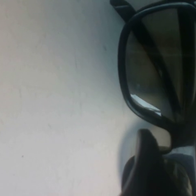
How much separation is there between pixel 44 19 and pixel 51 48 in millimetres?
17

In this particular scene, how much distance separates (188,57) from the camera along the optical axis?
0.471ft

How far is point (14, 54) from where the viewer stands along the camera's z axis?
0.496ft

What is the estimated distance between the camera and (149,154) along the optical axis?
0.268 ft

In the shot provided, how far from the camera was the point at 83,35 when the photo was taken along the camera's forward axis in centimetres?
15.0

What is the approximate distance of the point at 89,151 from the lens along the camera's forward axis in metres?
0.171

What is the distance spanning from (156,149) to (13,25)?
109 millimetres

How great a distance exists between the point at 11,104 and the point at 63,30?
0.057 m

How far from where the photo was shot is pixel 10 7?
0.144 m

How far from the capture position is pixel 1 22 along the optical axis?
0.146 metres

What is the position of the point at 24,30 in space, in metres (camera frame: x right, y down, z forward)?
(-0.043, -0.040, 0.148)

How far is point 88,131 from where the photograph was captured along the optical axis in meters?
0.167

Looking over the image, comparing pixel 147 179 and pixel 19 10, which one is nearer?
pixel 147 179

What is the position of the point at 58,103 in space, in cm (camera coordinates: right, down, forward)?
(-2.6, 0.4, 16.1)

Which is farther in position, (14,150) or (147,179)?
(14,150)
